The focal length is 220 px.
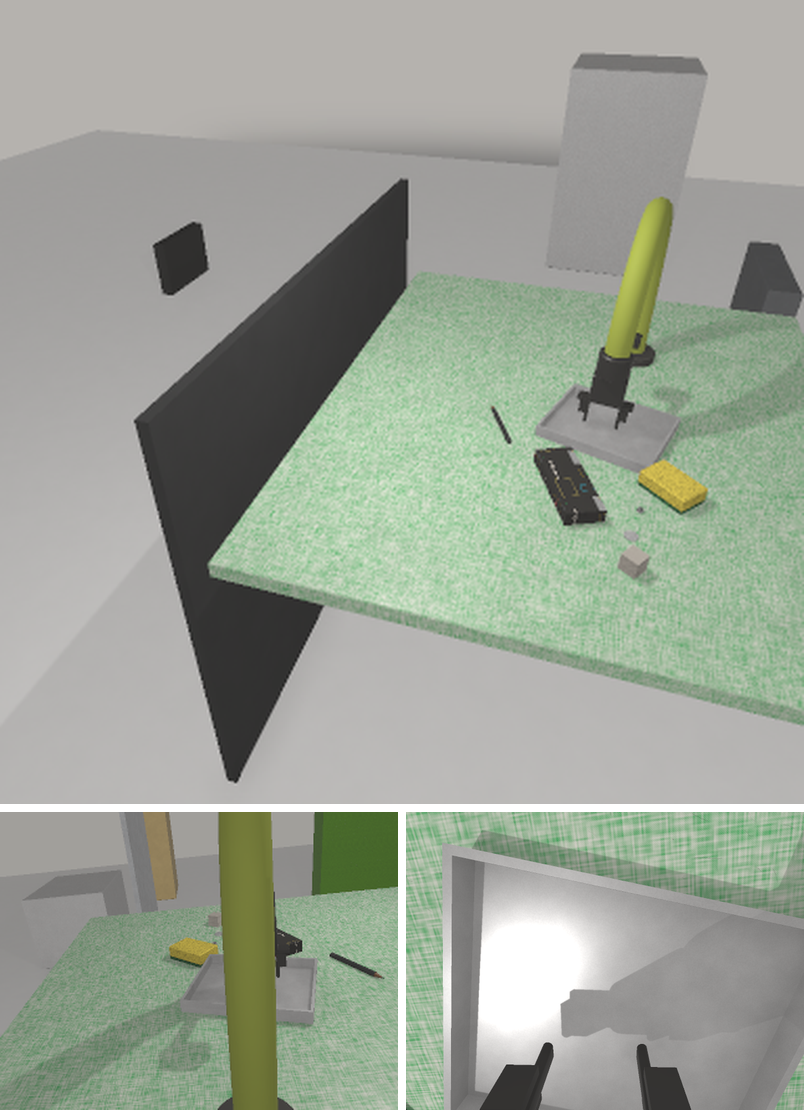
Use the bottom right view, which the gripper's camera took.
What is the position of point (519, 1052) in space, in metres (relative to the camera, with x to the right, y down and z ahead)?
(-0.059, 0.064, 0.159)

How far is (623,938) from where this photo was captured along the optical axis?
0.13 metres

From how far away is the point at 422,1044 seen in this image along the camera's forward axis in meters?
0.17

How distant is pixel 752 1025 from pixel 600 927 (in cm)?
11.6

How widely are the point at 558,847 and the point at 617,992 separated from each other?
0.298 feet

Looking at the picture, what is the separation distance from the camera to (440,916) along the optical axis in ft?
0.45

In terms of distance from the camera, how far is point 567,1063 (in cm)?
16.0

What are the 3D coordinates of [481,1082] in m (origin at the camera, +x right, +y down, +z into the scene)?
(-0.091, 0.090, 0.170)

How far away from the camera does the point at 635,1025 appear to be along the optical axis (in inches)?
5.79

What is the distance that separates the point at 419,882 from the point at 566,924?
9.0 centimetres

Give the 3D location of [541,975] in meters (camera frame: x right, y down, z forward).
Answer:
(-0.040, 0.009, 0.141)

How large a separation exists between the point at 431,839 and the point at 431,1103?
0.19m

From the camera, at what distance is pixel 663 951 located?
0.13m

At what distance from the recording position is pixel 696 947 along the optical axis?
0.423 feet

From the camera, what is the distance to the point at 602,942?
0.13 m

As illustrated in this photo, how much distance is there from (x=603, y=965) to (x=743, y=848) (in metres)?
0.10

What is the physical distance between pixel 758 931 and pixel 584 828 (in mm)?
112

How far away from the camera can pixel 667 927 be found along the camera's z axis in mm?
126
